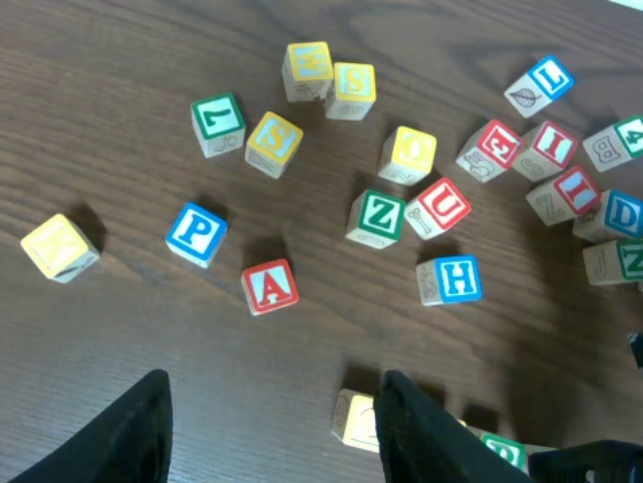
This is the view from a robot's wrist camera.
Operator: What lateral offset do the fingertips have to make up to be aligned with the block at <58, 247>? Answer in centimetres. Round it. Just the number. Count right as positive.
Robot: -13
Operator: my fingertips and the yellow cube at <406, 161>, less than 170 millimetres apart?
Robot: no
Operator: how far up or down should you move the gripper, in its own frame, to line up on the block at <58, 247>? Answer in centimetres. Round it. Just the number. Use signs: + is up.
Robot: -5
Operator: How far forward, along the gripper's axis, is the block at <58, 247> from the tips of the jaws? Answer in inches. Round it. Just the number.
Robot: 7
